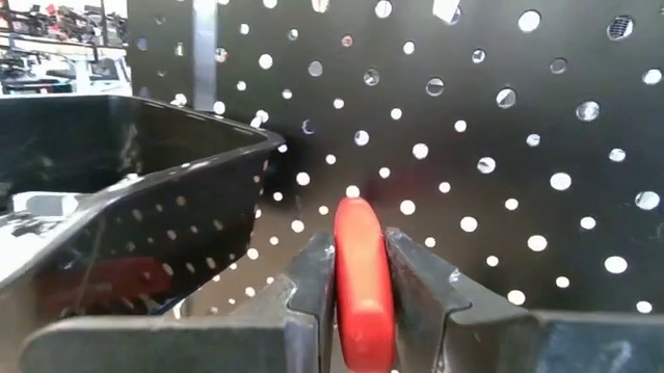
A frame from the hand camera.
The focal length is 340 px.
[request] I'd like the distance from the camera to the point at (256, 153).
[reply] around 130 mm
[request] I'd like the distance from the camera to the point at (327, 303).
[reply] around 69 mm
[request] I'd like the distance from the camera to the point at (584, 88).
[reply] around 113 mm
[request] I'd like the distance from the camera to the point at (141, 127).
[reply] around 170 mm
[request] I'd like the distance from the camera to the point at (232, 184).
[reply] around 125 mm
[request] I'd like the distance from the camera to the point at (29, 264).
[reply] around 68 mm
